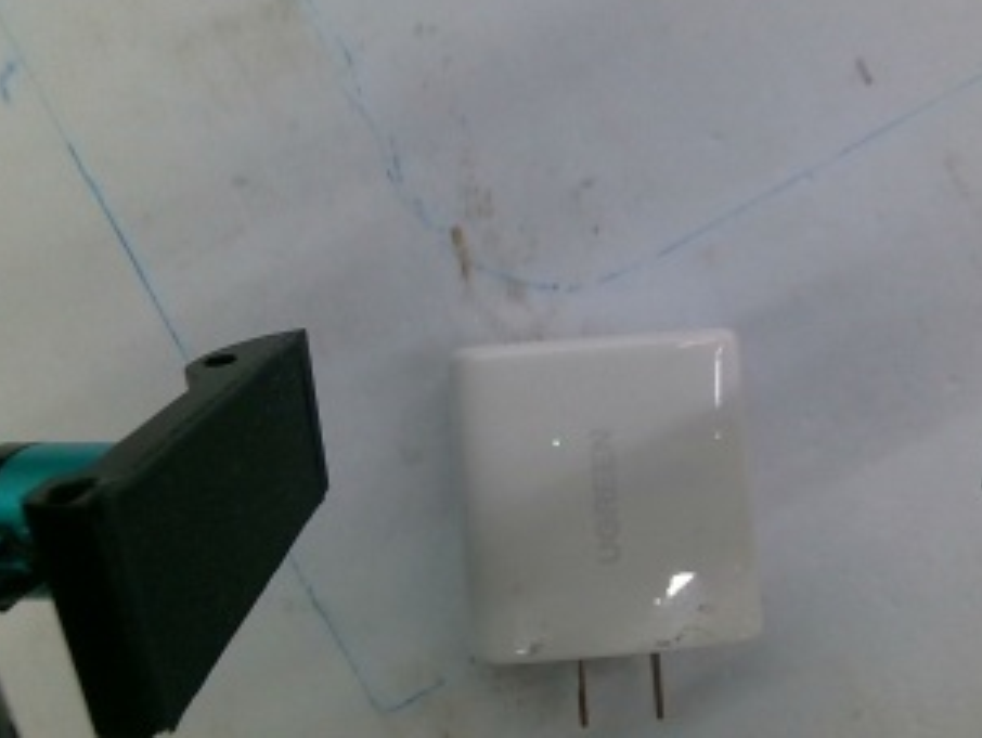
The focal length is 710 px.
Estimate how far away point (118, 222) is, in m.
0.136
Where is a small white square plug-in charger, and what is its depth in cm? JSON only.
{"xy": [599, 421], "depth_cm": 10.8}
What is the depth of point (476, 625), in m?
0.106
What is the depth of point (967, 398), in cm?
13.4
